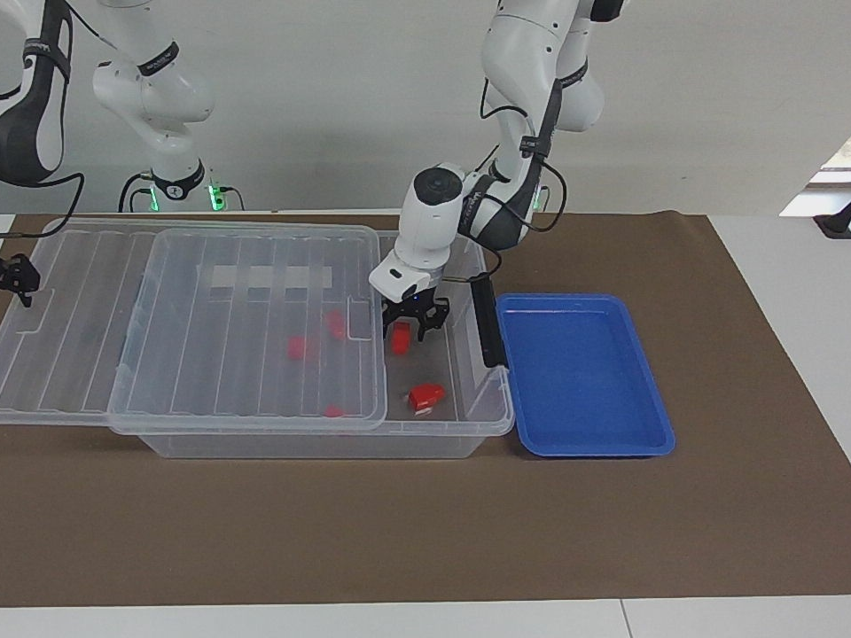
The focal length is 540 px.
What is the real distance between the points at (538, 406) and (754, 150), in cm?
163.8
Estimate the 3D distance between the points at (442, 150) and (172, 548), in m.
1.51
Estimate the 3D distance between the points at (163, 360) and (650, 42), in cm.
165.1
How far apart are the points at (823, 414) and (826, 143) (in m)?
1.47
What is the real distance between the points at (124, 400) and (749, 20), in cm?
191.9
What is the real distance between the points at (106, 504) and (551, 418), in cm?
75.3
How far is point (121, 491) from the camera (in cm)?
87.1
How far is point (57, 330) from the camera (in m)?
0.83
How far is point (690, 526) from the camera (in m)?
0.86
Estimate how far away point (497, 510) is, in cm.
86.4
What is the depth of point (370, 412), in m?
0.77
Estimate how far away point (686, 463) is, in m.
0.92
